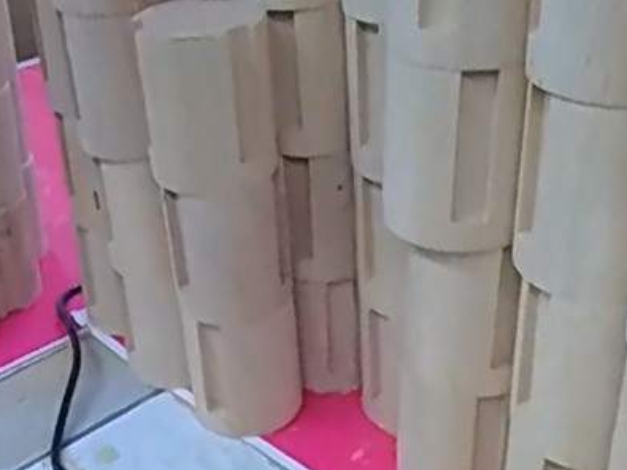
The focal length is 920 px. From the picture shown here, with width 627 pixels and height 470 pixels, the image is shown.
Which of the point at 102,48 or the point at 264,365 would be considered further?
the point at 264,365

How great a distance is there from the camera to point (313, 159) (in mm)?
605

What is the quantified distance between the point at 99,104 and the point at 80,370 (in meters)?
0.22

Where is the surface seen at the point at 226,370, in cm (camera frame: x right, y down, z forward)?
(-6.0, 9.4, 63.2)

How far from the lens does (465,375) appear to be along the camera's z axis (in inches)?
20.96

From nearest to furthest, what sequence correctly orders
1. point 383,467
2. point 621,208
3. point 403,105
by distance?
1. point 621,208
2. point 403,105
3. point 383,467

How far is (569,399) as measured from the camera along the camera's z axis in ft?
1.55

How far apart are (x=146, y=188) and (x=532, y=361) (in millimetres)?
272

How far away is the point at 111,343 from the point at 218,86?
13.58 inches

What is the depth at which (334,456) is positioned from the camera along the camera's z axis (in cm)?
63.4

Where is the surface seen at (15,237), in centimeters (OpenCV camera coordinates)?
(-26.1, 0.2, 78.7)

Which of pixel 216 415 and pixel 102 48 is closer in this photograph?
pixel 102 48

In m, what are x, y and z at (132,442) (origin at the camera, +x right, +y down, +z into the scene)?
(-0.129, 0.148, 0.647)

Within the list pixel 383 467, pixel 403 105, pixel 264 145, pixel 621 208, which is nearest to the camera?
pixel 621 208

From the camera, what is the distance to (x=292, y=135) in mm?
600

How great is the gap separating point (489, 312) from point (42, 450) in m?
0.33

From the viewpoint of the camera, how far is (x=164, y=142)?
0.56m

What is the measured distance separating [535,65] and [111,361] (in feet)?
1.49

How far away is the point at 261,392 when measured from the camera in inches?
25.64

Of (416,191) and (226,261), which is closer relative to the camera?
(416,191)

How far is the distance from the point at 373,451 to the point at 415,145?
0.26m

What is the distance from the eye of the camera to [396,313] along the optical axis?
0.59 metres

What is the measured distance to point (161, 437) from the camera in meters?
0.65
